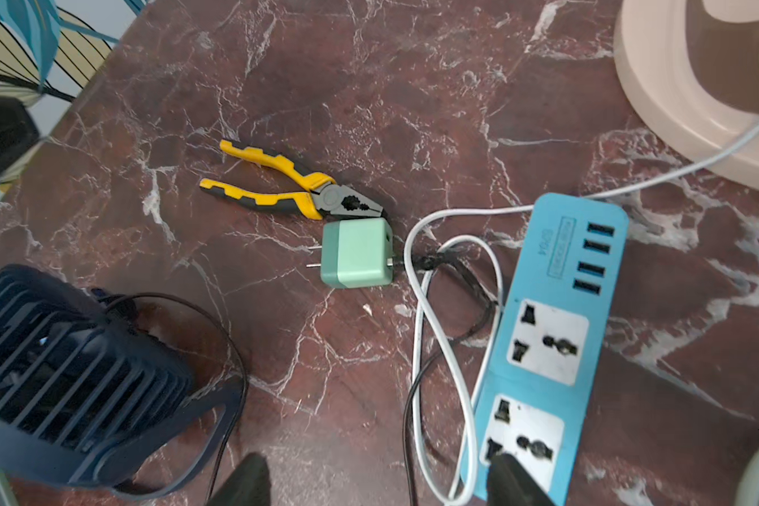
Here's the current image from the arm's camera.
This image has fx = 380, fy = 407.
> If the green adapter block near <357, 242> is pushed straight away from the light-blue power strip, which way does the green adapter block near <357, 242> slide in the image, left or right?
left
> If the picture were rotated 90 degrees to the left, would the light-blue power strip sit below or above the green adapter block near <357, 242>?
above
